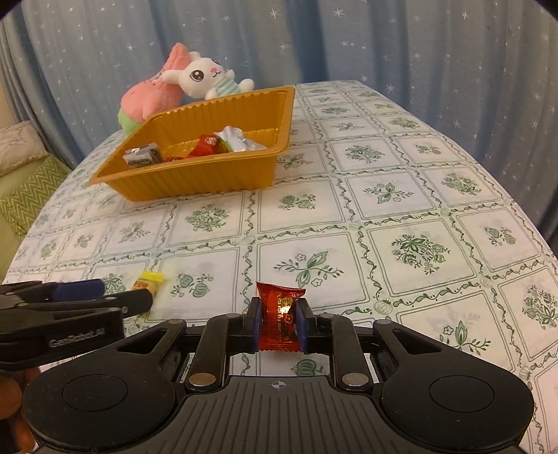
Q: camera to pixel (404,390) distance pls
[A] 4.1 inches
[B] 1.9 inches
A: [B] 1.9 inches
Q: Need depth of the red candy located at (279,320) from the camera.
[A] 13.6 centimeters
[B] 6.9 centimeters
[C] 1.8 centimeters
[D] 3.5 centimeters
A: [A] 13.6 centimeters
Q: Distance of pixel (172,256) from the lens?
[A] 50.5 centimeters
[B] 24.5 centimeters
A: [B] 24.5 centimeters
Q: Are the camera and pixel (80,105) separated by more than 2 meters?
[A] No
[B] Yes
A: [A] No
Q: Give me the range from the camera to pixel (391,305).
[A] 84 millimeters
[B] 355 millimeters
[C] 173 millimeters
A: [C] 173 millimeters
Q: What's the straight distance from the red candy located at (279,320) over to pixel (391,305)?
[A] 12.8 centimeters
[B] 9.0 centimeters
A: [B] 9.0 centimeters
